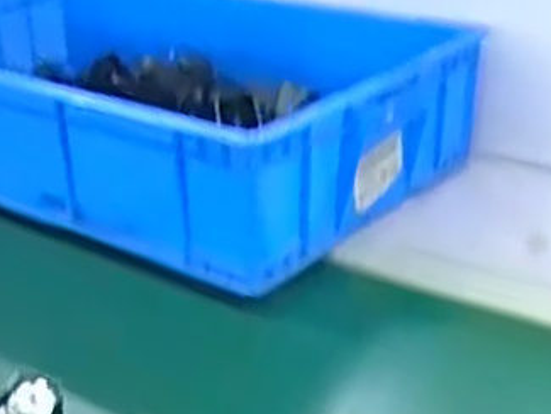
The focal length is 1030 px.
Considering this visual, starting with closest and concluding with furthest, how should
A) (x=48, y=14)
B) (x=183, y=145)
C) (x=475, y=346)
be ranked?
(x=183, y=145)
(x=475, y=346)
(x=48, y=14)

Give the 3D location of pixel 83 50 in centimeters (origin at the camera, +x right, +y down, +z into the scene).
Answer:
(-26.8, -21.9, 142.7)

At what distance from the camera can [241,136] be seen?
820mm

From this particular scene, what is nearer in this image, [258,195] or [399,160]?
[258,195]

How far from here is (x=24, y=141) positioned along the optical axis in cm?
97.1

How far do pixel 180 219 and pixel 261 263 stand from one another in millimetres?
77

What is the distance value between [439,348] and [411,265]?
3.22 inches

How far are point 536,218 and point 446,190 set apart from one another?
9.4cm

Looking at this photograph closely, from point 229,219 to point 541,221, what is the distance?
325 mm

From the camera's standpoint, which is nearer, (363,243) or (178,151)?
(178,151)

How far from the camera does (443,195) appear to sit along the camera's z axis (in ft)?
3.415

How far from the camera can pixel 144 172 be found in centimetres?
86.7

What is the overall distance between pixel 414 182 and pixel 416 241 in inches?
3.49

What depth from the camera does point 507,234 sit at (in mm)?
961

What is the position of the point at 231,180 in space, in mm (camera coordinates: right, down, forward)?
(-36, -21, 828)

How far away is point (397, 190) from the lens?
0.993 metres

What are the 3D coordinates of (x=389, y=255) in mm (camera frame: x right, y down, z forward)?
(100, 43, 922)

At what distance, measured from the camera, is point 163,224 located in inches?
34.51

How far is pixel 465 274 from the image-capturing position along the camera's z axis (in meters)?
0.901

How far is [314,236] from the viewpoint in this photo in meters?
0.895

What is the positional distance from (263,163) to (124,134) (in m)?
0.126

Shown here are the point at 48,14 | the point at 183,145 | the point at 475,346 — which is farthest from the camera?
the point at 48,14

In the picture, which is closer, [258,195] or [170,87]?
[258,195]
